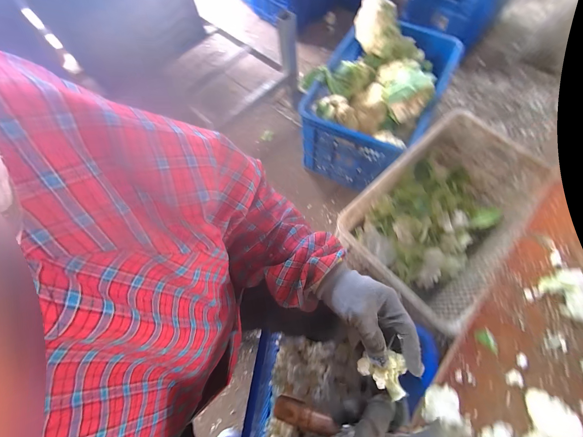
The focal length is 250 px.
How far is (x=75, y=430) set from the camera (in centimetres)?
16.8

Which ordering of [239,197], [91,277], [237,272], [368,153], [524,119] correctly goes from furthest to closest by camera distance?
[524,119]
[368,153]
[237,272]
[239,197]
[91,277]

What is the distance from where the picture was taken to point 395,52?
845 millimetres

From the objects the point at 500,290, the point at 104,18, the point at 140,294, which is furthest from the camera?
the point at 104,18

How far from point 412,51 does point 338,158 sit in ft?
1.448

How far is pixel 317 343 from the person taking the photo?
0.672 meters

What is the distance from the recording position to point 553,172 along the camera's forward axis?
602 mm

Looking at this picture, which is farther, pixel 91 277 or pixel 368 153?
pixel 368 153

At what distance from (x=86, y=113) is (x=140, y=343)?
0.169 meters

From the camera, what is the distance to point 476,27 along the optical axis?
40.94 inches

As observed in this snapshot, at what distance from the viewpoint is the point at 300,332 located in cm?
42.9

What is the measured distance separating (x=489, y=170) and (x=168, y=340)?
925 millimetres

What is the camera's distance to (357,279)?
298mm

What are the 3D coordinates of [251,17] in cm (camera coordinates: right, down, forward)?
(-22.2, -112.5, 137.6)

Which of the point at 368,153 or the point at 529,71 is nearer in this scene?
the point at 368,153

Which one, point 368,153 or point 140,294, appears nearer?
point 140,294

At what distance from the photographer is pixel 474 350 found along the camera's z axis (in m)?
0.428

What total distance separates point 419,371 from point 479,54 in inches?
59.54

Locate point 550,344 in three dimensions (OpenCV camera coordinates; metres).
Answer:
(0.438, 0.213, 0.413)

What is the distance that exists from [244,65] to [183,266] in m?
1.222

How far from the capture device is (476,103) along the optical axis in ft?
3.557

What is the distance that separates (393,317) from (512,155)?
69.0cm

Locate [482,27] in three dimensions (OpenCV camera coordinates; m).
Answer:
(0.814, -0.813, 1.044)
